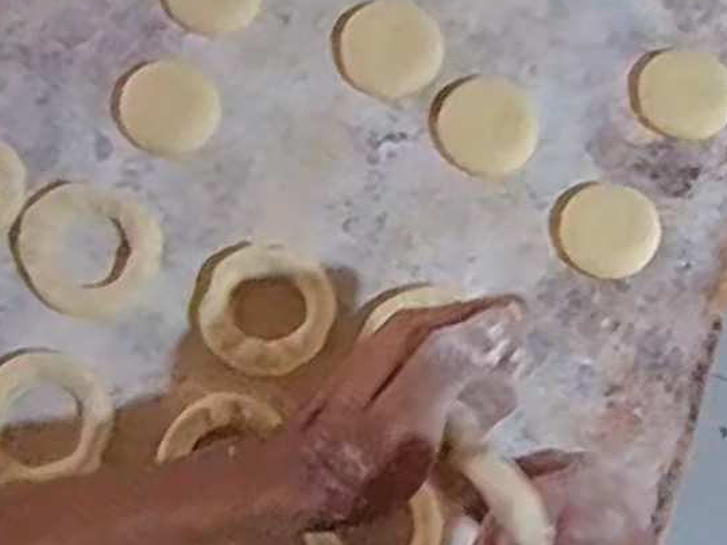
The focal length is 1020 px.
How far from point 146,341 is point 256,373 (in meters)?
0.06

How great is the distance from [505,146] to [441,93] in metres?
0.04

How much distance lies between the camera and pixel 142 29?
512 millimetres

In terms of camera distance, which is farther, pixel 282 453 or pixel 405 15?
pixel 405 15

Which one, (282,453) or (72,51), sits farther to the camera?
(72,51)

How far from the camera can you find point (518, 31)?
519mm

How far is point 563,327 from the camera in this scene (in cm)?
48.9

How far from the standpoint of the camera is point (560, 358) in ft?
1.59

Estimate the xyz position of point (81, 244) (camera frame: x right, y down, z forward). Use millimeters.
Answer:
(-132, -13, 486)

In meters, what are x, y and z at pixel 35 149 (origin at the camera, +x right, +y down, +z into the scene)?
(-0.156, -0.059, 0.499)

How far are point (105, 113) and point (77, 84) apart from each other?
2.0 cm

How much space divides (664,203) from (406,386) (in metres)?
0.21

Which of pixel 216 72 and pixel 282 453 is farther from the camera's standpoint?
pixel 216 72

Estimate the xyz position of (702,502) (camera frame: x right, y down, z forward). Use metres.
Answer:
(0.467, 0.317, 1.386)

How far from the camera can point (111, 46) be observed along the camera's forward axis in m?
0.51

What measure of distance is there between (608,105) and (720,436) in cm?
98.3

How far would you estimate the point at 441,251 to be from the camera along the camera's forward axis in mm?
494

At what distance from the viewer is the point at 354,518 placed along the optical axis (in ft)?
1.25

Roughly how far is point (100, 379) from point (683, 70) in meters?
0.32

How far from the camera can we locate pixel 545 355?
485 millimetres

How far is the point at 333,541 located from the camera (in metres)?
0.45
